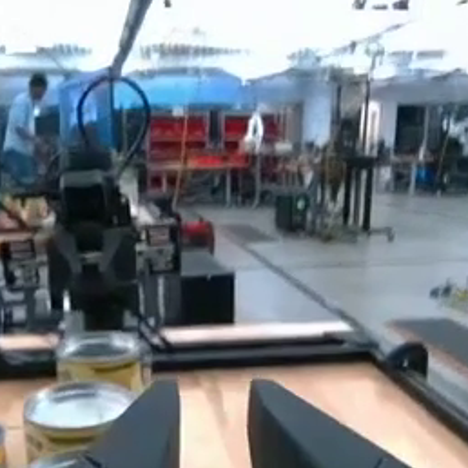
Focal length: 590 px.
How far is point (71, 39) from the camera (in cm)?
330.4
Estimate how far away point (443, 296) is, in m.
3.963
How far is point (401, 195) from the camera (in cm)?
513.3
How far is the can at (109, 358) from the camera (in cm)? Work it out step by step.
Real size ≈ 7.5 cm
Edge pixels: (57, 350), (150, 365)
Apparent size = √((150 - 57)² + (365 - 350)²) = 94 px
Depth = focal length × real size / apparent size = 590 × 7.5 / 94 = 47.1 cm
